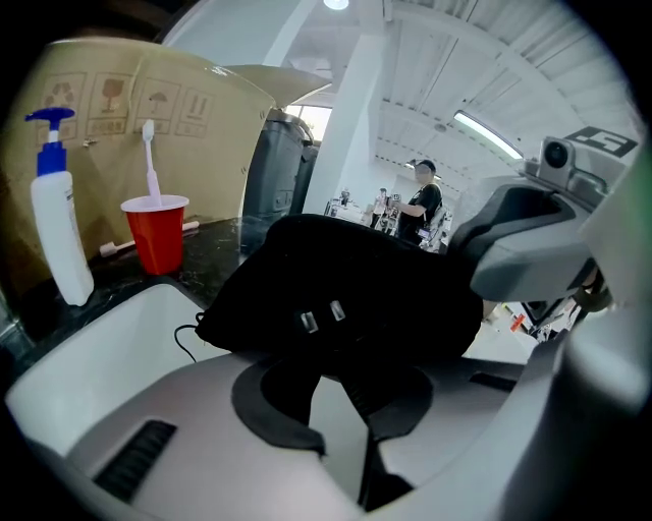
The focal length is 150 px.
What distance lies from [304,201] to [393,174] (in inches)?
157.07

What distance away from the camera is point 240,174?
0.288 meters

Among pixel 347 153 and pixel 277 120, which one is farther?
pixel 347 153

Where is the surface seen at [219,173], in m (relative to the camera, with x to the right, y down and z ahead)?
(-0.207, -0.164, 0.235)

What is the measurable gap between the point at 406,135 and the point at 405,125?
1.495ft

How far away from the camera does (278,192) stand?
871 mm

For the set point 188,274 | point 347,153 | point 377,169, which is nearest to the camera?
point 188,274

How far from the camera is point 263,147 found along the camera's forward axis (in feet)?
2.176

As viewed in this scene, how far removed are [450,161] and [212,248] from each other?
4.596 metres

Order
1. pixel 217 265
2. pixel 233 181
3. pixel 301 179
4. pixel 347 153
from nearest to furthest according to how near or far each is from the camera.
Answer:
pixel 217 265
pixel 233 181
pixel 347 153
pixel 301 179

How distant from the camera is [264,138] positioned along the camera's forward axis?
64.3 centimetres

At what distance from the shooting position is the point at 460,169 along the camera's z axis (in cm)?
272.1

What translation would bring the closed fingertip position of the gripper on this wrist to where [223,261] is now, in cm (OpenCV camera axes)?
(-14.9, -5.1, 7.5)

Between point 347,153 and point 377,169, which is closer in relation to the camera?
point 347,153

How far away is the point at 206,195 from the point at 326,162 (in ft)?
3.785

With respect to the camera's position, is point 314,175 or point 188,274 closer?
point 188,274

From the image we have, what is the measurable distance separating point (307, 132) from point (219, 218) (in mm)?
884

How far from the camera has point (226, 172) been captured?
0.818ft

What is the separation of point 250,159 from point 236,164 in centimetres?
3.9

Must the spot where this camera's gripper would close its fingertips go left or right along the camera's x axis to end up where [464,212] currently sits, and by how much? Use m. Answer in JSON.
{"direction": "right", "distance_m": 0.052}

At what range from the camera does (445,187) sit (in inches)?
141.21

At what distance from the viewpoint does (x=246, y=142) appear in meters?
0.246

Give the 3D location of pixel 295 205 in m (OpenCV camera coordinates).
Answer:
(-0.285, -0.481, 1.302)

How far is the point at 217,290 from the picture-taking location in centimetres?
13.8

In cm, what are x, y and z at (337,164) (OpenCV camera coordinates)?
(7.7, -77.3, 113.0)

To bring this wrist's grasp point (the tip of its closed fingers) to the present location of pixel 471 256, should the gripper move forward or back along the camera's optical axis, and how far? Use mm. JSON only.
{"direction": "back", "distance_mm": 68}

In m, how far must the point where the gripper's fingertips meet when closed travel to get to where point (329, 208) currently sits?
0.960
